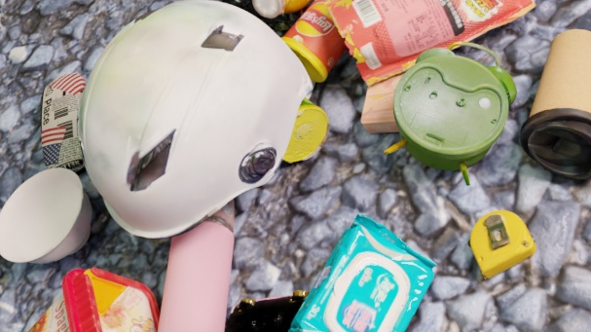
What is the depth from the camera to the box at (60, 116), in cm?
116.2
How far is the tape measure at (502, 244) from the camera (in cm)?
85.2
